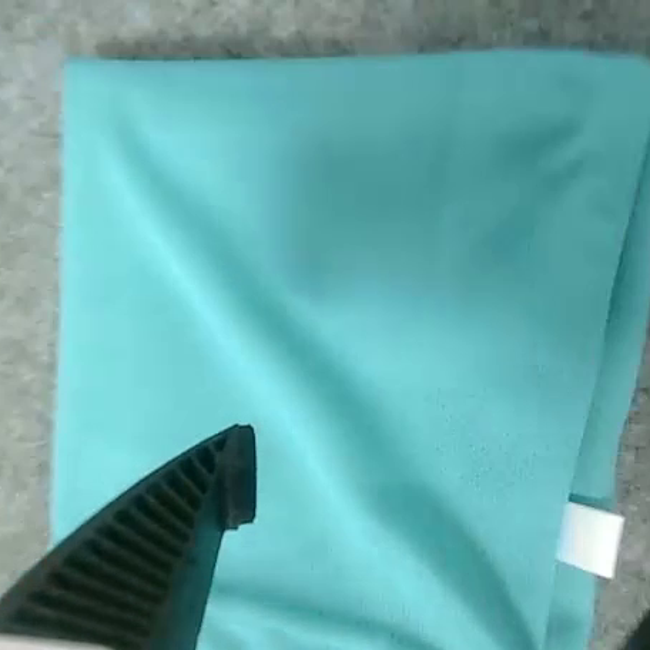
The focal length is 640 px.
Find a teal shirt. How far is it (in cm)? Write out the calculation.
Position in the image: (372, 285)
Edges: (59, 357), (636, 375)
Size in pixels = √((636 - 59)² + (375 - 357)²) = 577 px
Physical size ≈ 16.4 cm
Distance = focal length × physical size / size in pixels = 640 × 16.4 / 577 = 18.2 cm
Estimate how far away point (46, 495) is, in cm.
21.0
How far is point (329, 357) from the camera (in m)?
0.179
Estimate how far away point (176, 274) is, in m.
0.187
